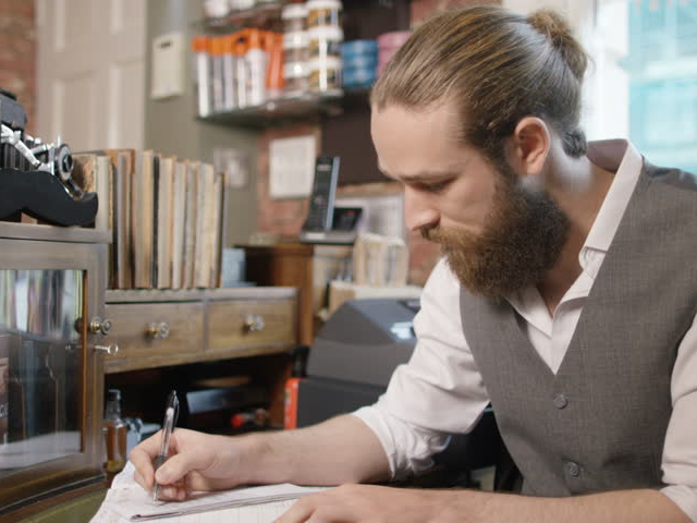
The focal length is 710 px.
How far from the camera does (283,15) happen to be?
7.61 feet

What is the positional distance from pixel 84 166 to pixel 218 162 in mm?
1386

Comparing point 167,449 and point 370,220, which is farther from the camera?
point 370,220

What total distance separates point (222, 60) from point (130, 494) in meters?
1.92

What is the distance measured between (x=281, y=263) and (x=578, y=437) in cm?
113

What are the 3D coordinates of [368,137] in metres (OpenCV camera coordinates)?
(0.07, -0.41, 2.34)

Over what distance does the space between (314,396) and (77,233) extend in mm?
605

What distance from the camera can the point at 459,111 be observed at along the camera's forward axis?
916 millimetres

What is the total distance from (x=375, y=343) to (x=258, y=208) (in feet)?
4.59

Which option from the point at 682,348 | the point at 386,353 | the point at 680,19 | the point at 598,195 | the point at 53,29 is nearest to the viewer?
the point at 682,348

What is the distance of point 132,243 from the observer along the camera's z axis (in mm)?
1359

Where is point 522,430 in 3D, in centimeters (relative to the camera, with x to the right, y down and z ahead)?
(25, 24, 102)

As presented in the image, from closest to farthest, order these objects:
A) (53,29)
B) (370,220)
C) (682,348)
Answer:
(682,348) < (370,220) < (53,29)

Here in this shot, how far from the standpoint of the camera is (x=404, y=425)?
3.61 feet

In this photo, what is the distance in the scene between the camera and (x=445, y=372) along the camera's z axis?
111 centimetres

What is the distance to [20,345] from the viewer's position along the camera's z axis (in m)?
0.99

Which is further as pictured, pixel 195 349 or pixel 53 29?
pixel 53 29

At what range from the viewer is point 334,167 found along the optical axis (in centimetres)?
201

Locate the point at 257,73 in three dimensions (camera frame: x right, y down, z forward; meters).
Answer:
(-0.30, -0.63, 2.38)

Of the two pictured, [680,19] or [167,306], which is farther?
[680,19]

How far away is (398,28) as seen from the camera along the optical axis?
7.33ft

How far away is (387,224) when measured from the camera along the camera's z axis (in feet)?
7.41

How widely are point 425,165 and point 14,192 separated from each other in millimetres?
571
